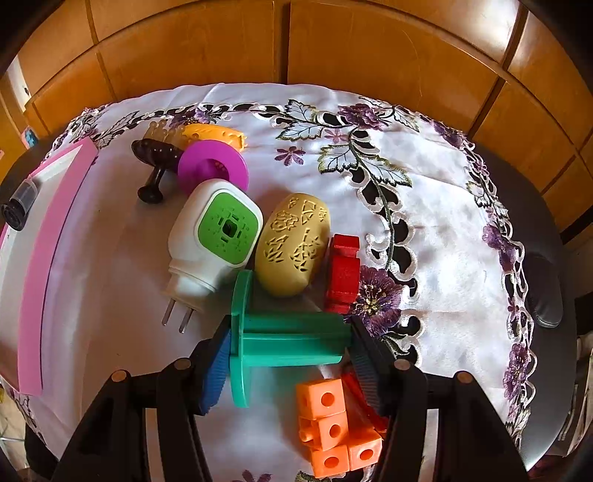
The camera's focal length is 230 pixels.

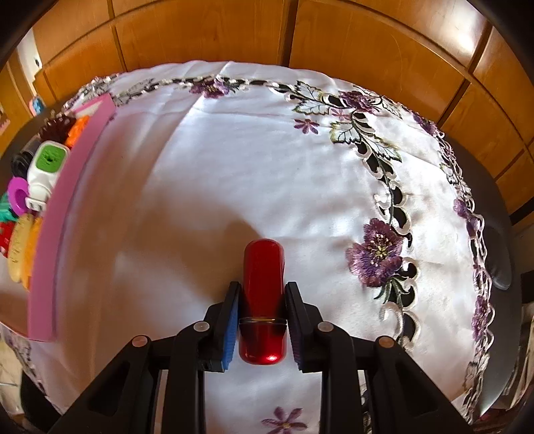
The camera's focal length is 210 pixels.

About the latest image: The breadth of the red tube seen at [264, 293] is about two centimetres.
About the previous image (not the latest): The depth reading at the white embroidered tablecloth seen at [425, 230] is seventeen centimetres.
